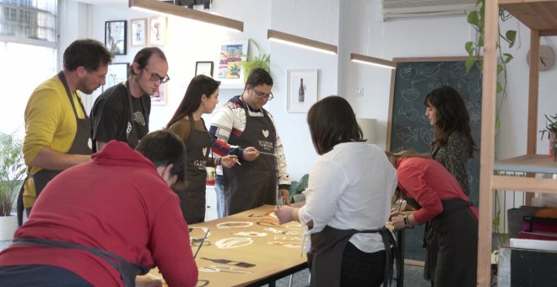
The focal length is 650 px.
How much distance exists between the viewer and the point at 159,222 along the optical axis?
6.83 feet

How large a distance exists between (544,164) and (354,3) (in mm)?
5970

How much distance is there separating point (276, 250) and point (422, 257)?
4156 millimetres

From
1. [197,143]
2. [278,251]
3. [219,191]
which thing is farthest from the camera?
[219,191]

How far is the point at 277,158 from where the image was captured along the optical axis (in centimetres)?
504

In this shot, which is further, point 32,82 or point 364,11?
point 32,82

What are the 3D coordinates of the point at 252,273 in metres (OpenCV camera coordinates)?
(-0.11, 0.55, 2.76)

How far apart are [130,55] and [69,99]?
638cm

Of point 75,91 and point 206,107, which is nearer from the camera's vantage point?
point 75,91

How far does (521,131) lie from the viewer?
7000 millimetres

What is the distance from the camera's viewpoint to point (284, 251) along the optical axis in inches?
128

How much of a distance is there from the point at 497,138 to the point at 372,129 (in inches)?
53.7

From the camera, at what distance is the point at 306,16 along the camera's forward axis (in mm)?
7875

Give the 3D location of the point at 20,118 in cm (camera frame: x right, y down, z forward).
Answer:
(-367, -35, 931)

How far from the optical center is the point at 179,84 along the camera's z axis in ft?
30.0

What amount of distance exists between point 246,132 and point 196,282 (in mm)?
2649

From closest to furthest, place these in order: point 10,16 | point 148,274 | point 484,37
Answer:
1. point 484,37
2. point 148,274
3. point 10,16

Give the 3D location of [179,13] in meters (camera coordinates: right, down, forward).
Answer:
(-0.58, -0.76, 3.83)

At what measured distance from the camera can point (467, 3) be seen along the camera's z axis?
7.18 meters

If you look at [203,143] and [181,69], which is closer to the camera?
[203,143]

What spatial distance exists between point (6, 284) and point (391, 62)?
6034 millimetres

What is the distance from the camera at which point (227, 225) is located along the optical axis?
391 centimetres

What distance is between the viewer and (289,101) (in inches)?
315
